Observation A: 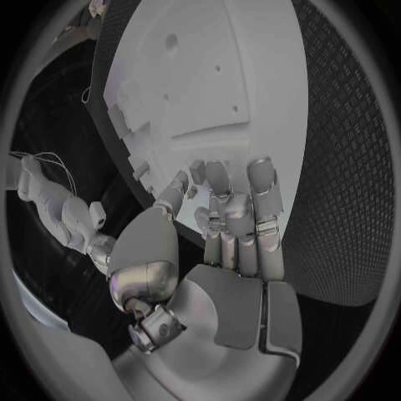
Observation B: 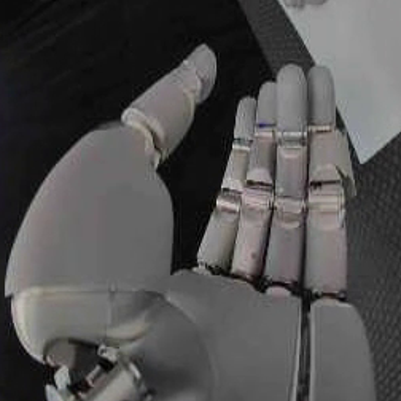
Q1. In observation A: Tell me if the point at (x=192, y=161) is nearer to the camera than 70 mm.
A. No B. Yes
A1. A

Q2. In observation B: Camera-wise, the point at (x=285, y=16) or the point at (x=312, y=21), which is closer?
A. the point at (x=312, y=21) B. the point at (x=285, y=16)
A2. A

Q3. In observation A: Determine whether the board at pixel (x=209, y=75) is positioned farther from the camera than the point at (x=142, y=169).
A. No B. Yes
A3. A

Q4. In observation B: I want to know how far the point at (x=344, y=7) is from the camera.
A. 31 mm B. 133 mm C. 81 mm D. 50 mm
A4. B

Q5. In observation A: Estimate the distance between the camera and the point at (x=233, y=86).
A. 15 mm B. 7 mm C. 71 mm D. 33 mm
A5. C

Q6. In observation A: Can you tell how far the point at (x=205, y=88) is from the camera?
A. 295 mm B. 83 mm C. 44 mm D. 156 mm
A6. B

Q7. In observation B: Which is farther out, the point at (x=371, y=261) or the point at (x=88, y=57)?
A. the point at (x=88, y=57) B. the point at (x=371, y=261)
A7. A

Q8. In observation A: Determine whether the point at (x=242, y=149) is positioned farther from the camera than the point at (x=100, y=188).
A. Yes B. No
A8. B

